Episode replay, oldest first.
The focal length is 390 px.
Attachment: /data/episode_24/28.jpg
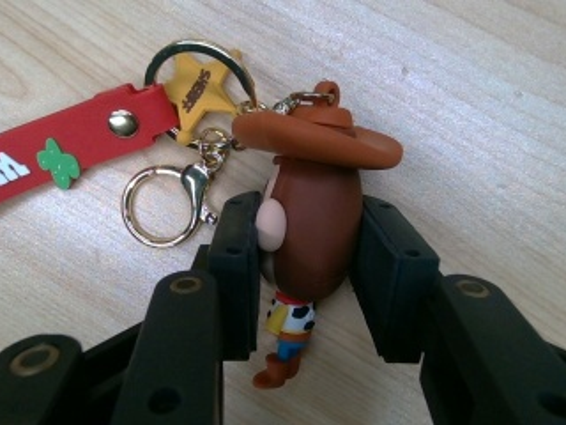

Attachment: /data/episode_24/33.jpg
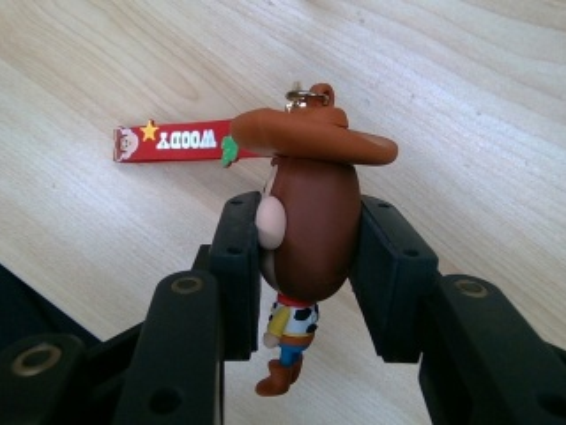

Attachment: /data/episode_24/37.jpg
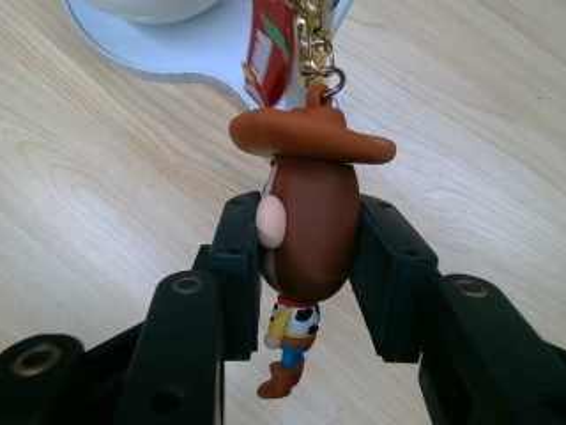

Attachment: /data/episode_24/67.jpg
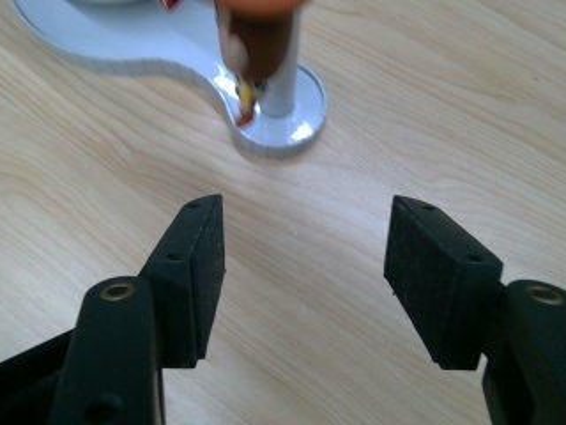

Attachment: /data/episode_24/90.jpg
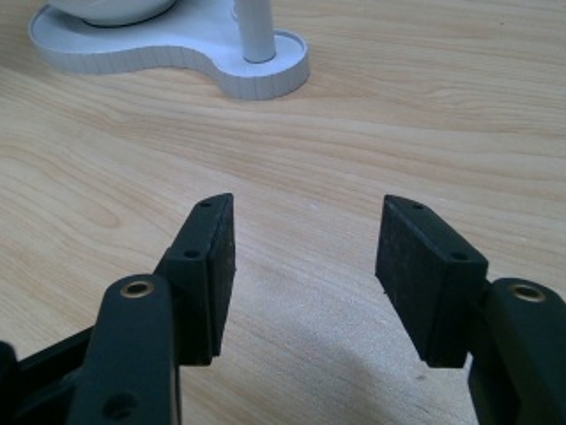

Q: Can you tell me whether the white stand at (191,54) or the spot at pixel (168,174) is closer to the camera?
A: The closer one is the spot at pixel (168,174).
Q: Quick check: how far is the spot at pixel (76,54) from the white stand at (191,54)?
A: Straight line: 0.081 m.
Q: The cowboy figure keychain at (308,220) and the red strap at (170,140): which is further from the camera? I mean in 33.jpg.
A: The red strap is further away.
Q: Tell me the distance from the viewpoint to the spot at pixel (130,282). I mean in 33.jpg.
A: Roughly 0.201 m from the viewpoint.
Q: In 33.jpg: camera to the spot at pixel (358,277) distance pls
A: Approximately 0.095 m.
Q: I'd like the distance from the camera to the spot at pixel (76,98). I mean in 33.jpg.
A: I'd say 0.203 m.
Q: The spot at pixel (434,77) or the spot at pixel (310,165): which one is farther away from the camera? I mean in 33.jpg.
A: The spot at pixel (434,77) is the farther one.
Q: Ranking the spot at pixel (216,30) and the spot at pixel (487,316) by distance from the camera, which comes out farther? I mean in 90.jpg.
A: I think the spot at pixel (216,30).
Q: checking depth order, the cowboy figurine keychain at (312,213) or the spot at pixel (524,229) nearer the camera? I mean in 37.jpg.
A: It looks like the cowboy figurine keychain at (312,213) is nearer.
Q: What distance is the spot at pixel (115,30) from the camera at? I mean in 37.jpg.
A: 0.262 m from the camera.
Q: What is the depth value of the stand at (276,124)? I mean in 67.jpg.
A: It's roughly 0.218 m from the lens.
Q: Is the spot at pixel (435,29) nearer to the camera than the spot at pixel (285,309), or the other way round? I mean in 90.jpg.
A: The spot at pixel (285,309) sits closer.
